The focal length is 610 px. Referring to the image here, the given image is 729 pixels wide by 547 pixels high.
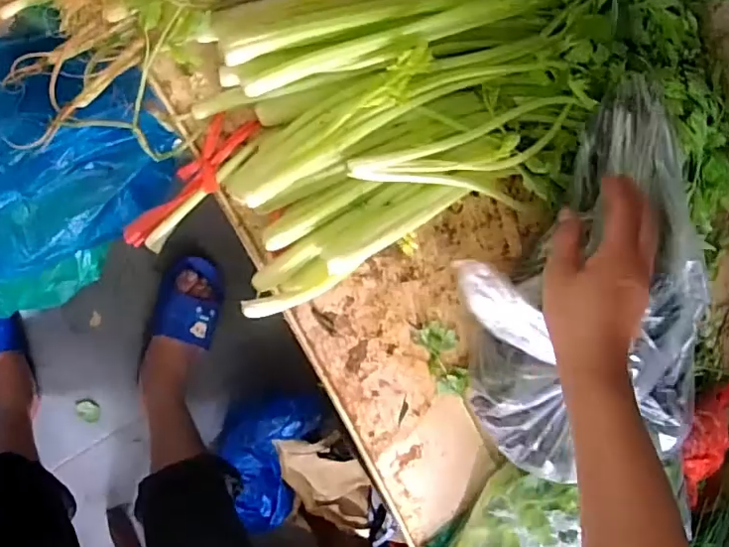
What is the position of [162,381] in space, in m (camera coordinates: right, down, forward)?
(-0.329, 0.174, 0.947)

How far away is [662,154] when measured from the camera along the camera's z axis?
0.539 meters

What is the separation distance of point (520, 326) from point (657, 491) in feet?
0.612

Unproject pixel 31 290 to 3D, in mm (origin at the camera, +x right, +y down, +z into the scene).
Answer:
(-438, 9, 726)

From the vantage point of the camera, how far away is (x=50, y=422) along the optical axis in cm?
99.9

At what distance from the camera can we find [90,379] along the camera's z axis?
39.82 inches

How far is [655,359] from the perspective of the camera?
518 millimetres

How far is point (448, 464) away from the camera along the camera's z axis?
2.250 feet

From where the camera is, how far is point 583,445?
406 mm

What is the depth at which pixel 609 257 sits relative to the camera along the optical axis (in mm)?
455

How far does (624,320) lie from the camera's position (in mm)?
438

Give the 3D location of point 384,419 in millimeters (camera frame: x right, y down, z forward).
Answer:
(22, 151, 628)

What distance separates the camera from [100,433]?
104.8cm
